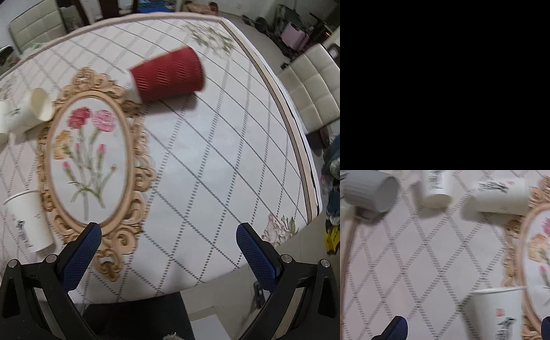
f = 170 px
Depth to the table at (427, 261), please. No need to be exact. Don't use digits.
eleven inches
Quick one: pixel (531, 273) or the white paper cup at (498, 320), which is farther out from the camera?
pixel (531, 273)
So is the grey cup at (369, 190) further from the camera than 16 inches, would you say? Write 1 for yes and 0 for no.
0
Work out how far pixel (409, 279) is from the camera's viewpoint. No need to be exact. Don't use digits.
eleven inches
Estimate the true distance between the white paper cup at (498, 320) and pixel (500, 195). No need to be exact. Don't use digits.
seven inches
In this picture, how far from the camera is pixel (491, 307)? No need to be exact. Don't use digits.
eight inches
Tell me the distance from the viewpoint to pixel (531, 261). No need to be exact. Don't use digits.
ten inches
